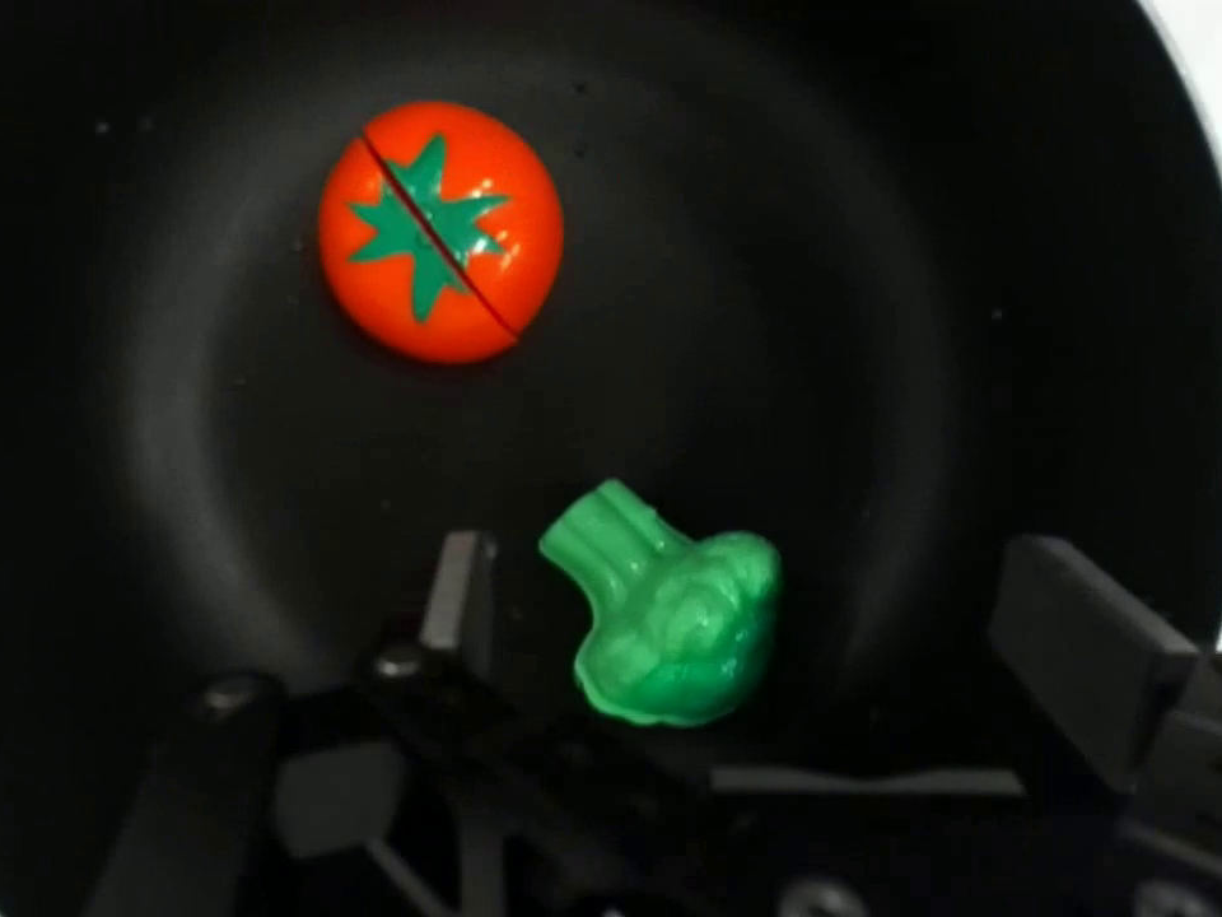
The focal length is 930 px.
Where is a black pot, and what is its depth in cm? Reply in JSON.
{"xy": [884, 345], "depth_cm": 23.0}
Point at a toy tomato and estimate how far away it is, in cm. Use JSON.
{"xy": [442, 218], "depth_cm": 21.4}
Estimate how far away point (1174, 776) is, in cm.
9.1
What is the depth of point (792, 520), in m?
0.25
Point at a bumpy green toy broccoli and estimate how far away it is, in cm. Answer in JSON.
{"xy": [674, 653], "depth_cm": 21.2}
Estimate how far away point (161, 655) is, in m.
0.22
